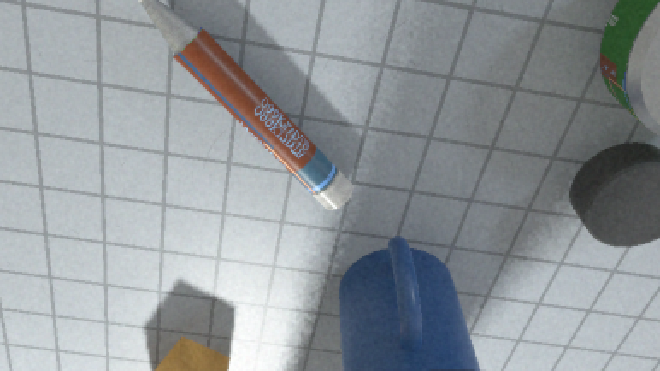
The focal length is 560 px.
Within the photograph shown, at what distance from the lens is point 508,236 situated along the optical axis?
325mm

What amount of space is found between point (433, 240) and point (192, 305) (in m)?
0.155

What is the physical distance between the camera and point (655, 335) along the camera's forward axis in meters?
0.372

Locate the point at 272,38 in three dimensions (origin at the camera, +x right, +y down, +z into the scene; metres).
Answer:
(-0.027, -0.068, 0.259)

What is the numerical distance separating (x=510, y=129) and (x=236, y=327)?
207mm

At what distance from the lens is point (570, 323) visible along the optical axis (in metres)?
0.364

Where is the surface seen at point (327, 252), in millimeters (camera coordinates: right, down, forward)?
(-2, 39, 329)

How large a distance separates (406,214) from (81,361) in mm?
245

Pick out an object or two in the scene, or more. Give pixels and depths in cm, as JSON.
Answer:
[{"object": "mug", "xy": [392, 354], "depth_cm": 26.4}, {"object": "marker", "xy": [247, 103], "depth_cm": 25.7}, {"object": "cylinder", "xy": [631, 194], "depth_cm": 28.3}]

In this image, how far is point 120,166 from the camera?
0.966ft

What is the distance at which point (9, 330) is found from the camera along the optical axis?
35.9 centimetres

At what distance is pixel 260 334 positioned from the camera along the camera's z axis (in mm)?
365

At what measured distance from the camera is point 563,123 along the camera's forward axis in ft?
0.942

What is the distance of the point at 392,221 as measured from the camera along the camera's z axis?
31.8 cm
